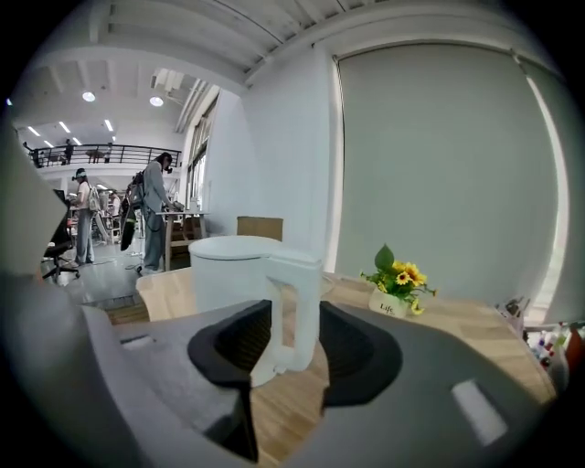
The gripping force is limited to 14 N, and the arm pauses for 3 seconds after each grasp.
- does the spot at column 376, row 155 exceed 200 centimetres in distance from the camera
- No.
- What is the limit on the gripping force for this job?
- The limit is 14 N.
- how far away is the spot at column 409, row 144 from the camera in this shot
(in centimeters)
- The camera sees the spot at column 409, row 144 at a depth of 59.6 centimetres.
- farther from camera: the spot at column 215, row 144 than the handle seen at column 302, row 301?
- Yes.
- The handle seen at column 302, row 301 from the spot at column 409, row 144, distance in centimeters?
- Taking depth into account, the handle seen at column 302, row 301 and the spot at column 409, row 144 are 101.5 centimetres apart.
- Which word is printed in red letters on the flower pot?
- The word is "Life", but its letters are dark, not red.
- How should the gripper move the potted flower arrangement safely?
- It should hold the pot gently by its sides, keep it upright and avoid squeezing the petals or leaves.
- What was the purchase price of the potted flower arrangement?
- The purchase price cannot be determined from the photo.
